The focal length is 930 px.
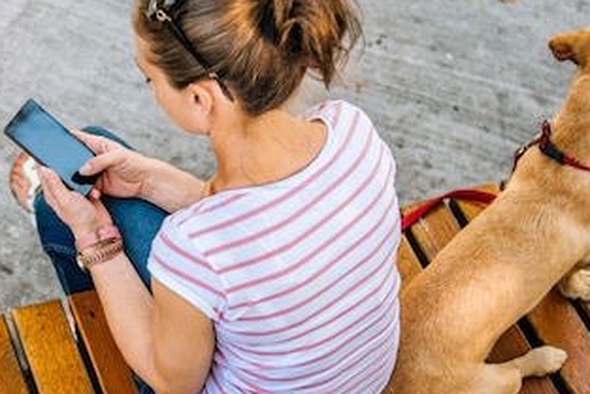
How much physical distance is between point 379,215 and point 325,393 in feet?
1.27

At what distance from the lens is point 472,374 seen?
220 centimetres

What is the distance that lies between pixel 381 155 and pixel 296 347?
40 centimetres

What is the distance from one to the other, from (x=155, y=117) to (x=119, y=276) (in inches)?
62.3

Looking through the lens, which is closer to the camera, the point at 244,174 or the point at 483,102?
the point at 244,174

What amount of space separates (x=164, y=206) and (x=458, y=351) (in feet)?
2.54

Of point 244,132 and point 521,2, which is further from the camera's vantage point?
point 521,2

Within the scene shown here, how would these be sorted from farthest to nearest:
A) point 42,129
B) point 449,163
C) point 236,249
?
point 449,163, point 42,129, point 236,249

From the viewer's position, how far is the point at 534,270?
2.35m

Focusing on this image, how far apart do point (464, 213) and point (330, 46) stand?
4.13 ft

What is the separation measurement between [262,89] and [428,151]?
1.94 meters

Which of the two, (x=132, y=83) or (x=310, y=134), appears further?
(x=132, y=83)

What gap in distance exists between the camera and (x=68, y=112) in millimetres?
3405

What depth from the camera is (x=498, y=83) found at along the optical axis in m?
3.73

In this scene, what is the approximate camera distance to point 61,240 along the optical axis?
2.31 metres

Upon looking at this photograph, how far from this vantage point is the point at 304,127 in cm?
175

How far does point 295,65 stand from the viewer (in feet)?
5.47

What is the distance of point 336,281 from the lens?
1698 millimetres

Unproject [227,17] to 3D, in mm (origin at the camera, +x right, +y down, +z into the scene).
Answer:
(-118, -307, 1604)

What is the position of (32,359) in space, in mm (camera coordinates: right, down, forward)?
(-657, 408, 2266)

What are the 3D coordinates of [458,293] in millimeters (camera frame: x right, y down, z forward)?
(386, 229, 2256)

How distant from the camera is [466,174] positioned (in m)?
3.48

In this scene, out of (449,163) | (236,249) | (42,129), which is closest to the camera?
(236,249)
